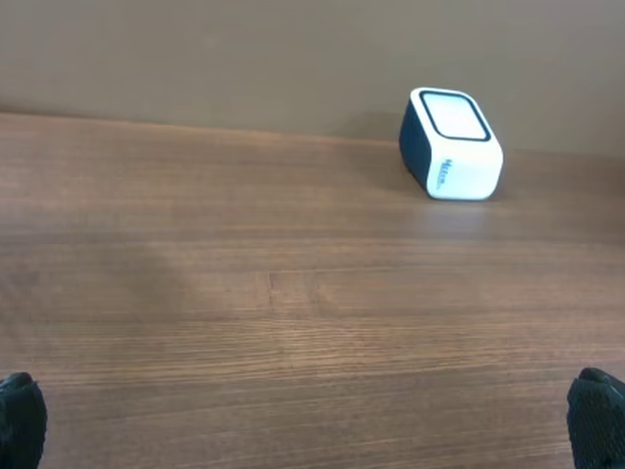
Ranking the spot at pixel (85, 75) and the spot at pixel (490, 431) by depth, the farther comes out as the spot at pixel (85, 75).
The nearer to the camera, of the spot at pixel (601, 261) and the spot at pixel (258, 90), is the spot at pixel (601, 261).
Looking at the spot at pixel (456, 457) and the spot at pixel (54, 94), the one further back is the spot at pixel (54, 94).
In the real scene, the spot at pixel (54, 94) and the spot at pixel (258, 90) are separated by 232 mm, point to point.
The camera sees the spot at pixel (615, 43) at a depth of 629 mm.
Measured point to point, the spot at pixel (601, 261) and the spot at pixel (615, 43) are 339 mm apart.
